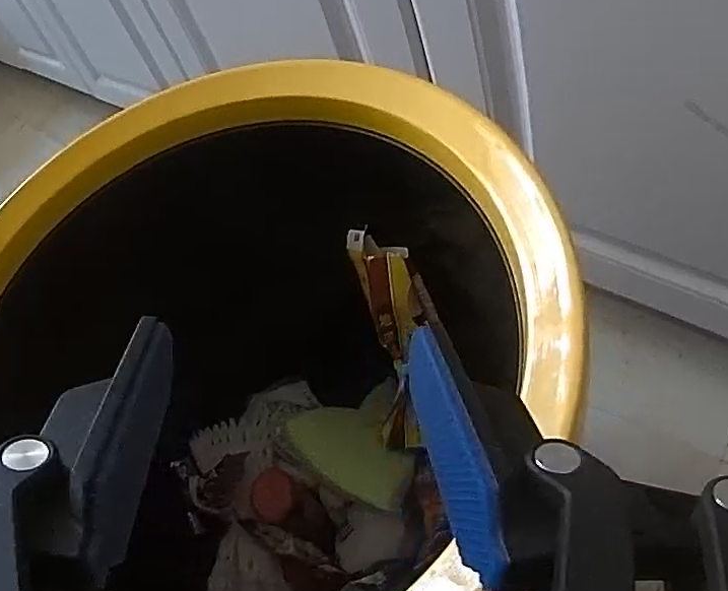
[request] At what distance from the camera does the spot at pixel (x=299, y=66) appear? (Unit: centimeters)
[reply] That's 26 centimeters.
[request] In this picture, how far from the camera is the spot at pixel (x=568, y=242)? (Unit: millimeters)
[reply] It's roughly 177 millimeters from the lens.
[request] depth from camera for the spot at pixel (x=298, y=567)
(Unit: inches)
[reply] Estimated at 13 inches.
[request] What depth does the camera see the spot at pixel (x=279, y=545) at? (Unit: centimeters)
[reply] I'd estimate 33 centimeters.
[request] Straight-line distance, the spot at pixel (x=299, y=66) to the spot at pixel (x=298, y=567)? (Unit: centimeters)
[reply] Around 27 centimeters, point to point.
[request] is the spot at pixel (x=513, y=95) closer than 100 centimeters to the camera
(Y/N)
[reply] Y
